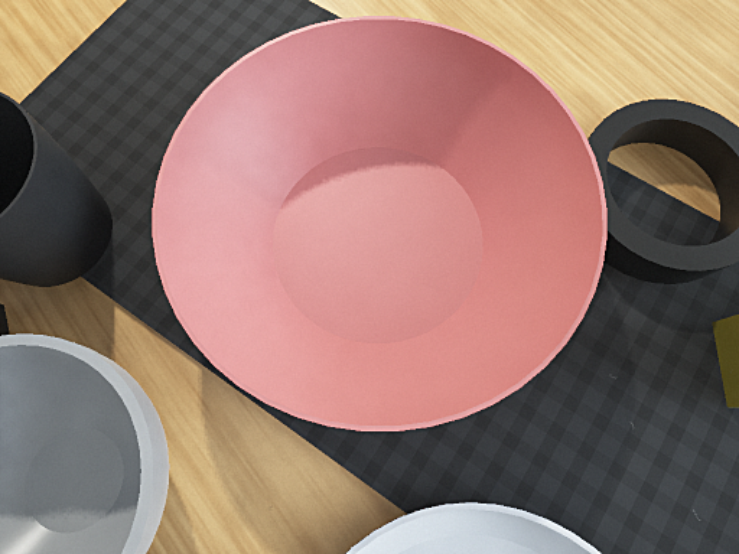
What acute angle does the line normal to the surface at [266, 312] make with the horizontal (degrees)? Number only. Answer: 42
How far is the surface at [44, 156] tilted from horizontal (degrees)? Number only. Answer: 89
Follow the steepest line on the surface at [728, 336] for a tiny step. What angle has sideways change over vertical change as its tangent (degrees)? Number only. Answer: 0
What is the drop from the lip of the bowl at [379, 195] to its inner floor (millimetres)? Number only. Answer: 54
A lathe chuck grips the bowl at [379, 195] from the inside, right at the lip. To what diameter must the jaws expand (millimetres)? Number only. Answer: 202
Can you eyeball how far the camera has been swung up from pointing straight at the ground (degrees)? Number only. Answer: 17
